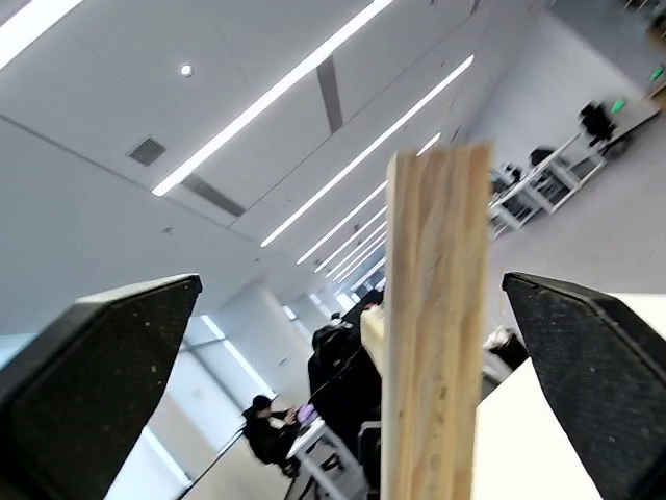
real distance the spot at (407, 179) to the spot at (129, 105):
2.24 m
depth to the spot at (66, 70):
1.45 m
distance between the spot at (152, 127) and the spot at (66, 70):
0.51 m
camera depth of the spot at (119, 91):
1.67 m
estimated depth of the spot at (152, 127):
1.94 m
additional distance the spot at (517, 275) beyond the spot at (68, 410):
0.04 m
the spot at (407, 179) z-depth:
0.09 m
